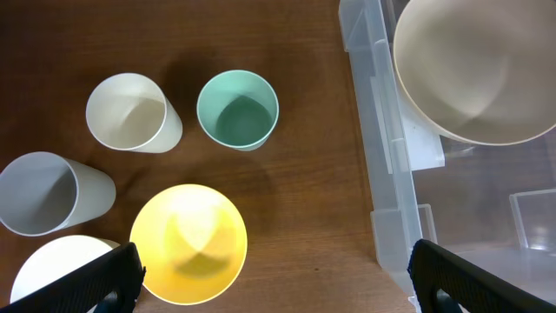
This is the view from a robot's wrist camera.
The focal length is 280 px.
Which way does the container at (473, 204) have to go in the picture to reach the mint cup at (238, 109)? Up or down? up
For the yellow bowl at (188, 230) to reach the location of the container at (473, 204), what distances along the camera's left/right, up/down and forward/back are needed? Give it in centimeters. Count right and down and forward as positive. [+34.3, -2.9, +0.8]
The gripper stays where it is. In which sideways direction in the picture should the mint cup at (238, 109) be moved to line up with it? right
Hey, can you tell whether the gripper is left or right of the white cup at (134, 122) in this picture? right
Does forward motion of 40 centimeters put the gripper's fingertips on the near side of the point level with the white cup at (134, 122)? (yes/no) No
